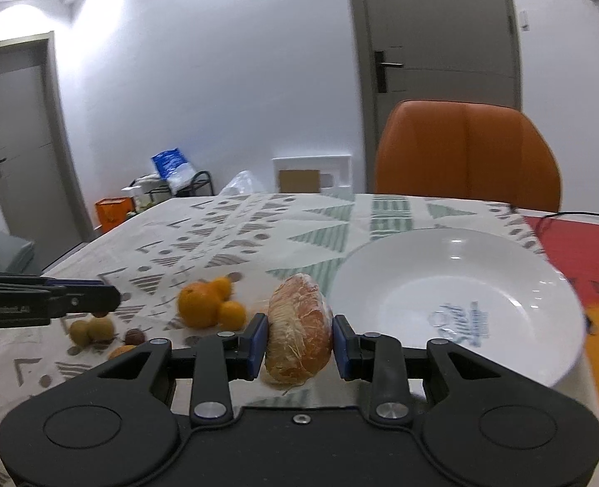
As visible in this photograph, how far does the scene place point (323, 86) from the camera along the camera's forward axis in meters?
1.53

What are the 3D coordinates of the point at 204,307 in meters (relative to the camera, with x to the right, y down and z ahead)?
(-0.081, 0.054, 0.251)

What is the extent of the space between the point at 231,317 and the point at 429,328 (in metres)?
0.16

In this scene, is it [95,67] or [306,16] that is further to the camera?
[95,67]

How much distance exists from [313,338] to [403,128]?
25.50 inches

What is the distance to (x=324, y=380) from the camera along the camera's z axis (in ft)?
0.65

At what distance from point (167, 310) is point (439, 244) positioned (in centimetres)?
27.9

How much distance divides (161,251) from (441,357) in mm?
396

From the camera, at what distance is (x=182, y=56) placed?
1.65 metres

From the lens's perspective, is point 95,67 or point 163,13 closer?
point 163,13

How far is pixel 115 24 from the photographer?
161.6 cm

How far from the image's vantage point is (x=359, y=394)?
0.19 m

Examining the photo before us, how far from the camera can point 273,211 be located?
48.4 cm

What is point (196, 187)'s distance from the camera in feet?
6.19

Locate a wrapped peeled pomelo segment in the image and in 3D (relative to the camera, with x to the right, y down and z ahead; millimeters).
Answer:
(299, 334), at (0, 38, 126)

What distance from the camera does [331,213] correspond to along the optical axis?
449 mm

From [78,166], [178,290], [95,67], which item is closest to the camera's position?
[178,290]

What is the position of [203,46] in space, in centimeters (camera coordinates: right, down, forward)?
(-59.7, -122.6, 158.4)

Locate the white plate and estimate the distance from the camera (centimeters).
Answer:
(459,288), 25.6 centimeters
